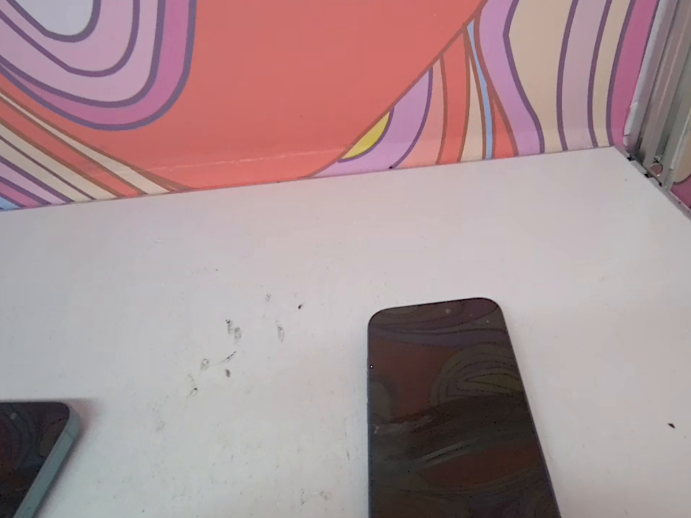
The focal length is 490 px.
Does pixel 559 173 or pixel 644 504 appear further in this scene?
pixel 559 173

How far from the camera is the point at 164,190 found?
0.451 meters

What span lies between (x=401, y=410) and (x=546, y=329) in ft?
0.312

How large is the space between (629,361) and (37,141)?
448 mm

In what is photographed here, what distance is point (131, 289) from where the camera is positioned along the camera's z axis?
31.9cm

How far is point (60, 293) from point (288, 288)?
14.1 cm

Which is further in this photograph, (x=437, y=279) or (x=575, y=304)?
(x=437, y=279)

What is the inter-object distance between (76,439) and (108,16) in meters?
0.280

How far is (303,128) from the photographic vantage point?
1.401 feet

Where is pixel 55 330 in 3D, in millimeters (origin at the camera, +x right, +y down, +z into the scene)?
(-161, 40, 298)

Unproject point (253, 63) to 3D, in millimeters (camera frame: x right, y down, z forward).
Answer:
(-65, -135, 402)

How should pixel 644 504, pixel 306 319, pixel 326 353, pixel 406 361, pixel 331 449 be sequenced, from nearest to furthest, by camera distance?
pixel 644 504 → pixel 331 449 → pixel 406 361 → pixel 326 353 → pixel 306 319

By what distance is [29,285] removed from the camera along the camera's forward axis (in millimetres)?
336

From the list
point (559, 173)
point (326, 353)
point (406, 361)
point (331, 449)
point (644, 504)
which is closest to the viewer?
point (644, 504)

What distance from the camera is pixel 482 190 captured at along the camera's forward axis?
0.366m

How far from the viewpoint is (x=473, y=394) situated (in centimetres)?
21.0

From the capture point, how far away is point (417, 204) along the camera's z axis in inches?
14.23

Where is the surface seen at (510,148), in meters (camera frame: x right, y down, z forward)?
(0.150, -0.092, 0.437)

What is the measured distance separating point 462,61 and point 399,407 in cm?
29.0

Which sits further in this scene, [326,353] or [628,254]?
[628,254]

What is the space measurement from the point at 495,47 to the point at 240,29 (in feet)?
0.635

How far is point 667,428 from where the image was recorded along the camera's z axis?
0.622 feet

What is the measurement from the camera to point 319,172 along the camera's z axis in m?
0.445
